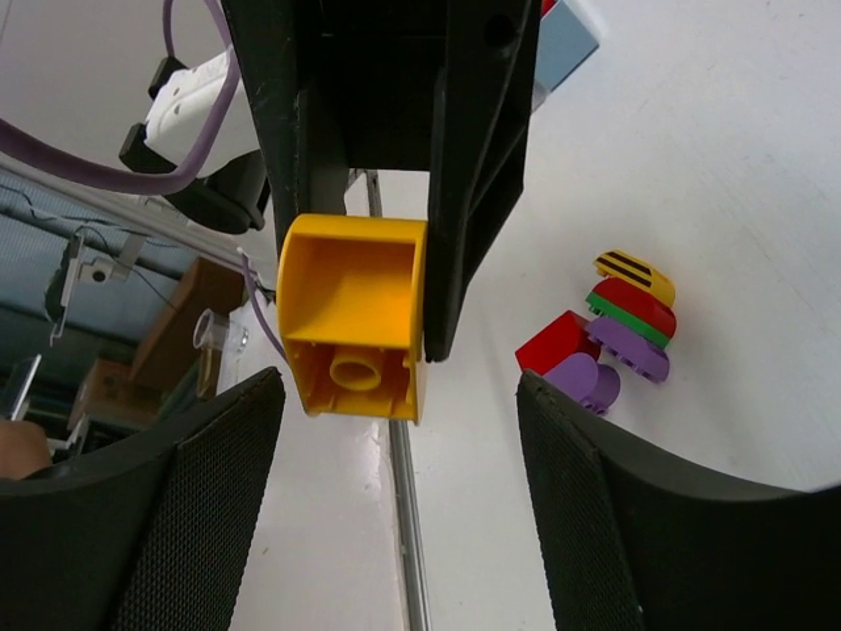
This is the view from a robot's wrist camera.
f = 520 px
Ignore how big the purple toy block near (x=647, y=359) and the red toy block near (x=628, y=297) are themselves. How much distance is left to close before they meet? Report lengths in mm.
About 9 mm.
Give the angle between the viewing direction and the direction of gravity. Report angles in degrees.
About 56 degrees.
